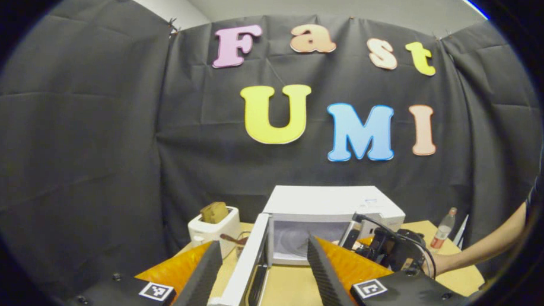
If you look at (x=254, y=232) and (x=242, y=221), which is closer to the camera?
(x=254, y=232)

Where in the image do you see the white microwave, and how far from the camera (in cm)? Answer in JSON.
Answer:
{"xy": [331, 210], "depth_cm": 50.2}

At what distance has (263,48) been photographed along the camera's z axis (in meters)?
0.900

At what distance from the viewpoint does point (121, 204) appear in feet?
2.098

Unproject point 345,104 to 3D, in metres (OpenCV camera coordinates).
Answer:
(0.365, -0.272, 0.862)

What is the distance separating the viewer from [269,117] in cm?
90.7

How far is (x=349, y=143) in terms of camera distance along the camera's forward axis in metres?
0.871

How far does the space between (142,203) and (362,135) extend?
45.79 inches

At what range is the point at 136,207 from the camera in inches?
28.40

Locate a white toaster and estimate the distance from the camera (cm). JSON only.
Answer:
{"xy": [213, 228], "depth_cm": 56.4}

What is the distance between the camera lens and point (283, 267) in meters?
0.567

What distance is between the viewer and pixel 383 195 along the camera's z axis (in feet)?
1.906

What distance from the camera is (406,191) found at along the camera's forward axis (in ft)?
2.696

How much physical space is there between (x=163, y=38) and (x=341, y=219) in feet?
4.432

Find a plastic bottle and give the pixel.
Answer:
[443,228]

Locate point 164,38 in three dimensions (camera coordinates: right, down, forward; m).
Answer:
(-0.637, -0.794, 0.804)

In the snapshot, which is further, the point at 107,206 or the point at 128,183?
the point at 128,183

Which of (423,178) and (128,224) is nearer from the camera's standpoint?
(128,224)

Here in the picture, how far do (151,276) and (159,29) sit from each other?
1.298 meters

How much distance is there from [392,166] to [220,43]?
1228 mm
